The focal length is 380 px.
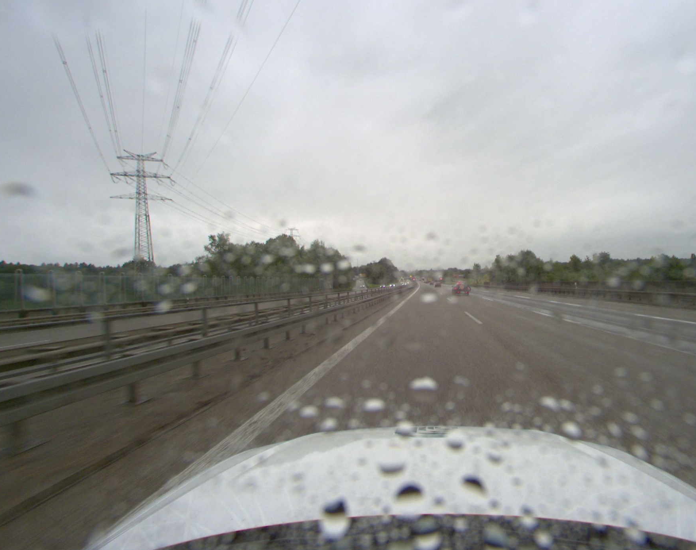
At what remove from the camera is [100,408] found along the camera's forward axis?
528cm

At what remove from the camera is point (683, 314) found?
48.9 feet

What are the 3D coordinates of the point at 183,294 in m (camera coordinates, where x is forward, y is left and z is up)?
(43.80, 16.38, -2.04)

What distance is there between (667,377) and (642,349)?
294 centimetres

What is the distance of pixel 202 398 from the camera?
217 inches

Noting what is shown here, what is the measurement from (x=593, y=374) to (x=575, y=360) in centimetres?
98

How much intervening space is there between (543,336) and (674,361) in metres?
3.94

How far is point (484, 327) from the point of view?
13006 mm

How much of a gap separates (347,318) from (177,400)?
38.8 feet

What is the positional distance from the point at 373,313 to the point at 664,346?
13613 millimetres

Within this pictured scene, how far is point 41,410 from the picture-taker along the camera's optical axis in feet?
12.7

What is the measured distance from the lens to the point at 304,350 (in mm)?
9107

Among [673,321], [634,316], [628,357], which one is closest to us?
[628,357]

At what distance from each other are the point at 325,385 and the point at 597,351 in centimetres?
604

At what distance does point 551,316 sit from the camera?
16.4 meters

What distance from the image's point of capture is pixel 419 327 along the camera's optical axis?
13672 millimetres

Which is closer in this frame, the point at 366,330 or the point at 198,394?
the point at 198,394

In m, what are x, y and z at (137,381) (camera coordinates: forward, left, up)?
(4.94, 2.32, -1.21)

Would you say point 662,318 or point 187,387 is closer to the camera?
point 187,387

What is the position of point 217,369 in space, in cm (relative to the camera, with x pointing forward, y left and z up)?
(739, 221, -165)

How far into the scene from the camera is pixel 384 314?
20.1 m

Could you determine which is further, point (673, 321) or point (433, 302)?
point (433, 302)

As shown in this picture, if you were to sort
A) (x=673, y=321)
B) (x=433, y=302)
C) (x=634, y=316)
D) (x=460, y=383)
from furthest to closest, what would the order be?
1. (x=433, y=302)
2. (x=634, y=316)
3. (x=673, y=321)
4. (x=460, y=383)
